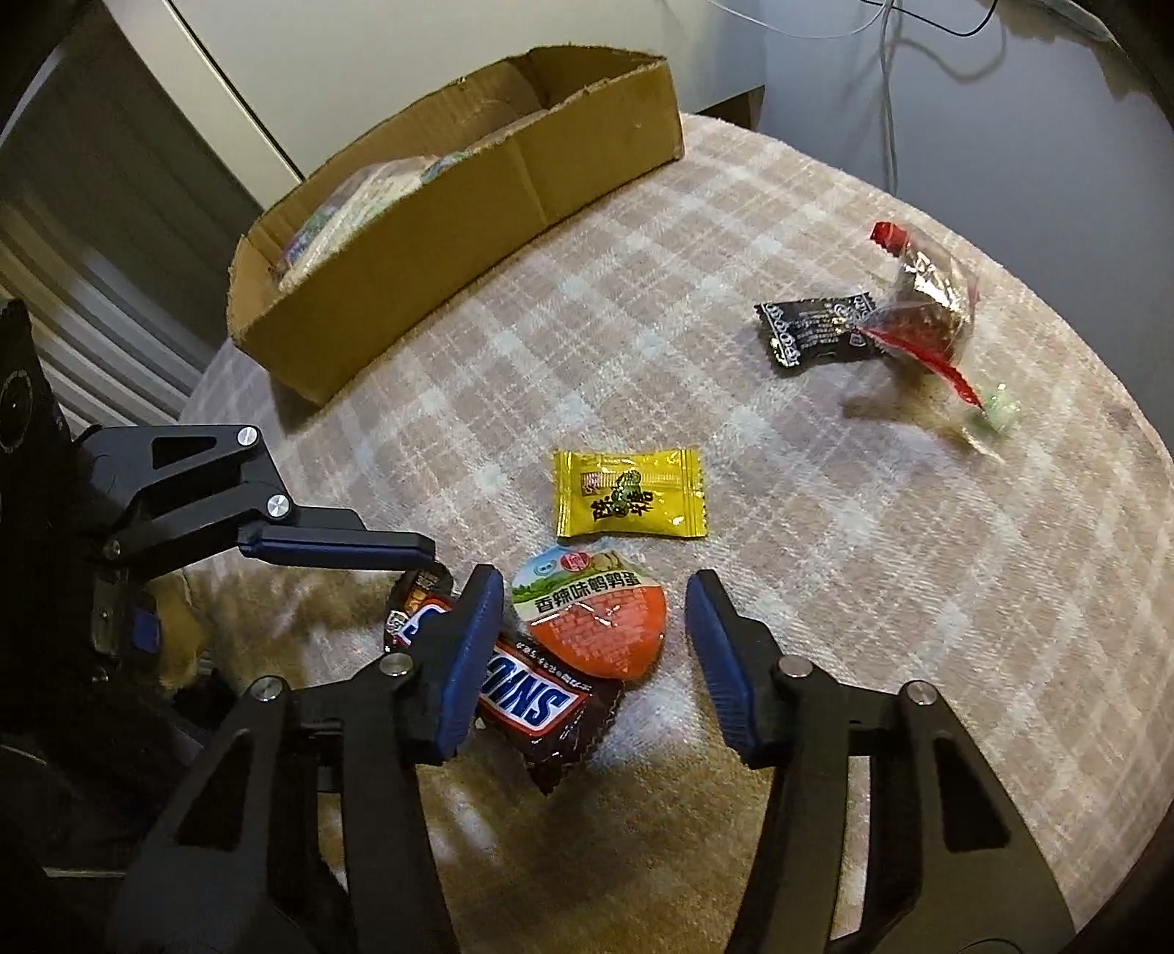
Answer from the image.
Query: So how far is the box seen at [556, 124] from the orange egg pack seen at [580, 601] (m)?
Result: ~0.19 m
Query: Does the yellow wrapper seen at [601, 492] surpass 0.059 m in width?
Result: No.
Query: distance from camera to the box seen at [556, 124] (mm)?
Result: Around 160 mm.
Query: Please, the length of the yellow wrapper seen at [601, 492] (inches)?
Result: Roughly 2 in.
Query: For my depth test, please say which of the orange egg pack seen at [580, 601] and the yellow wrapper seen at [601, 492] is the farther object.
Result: The yellow wrapper is deeper.
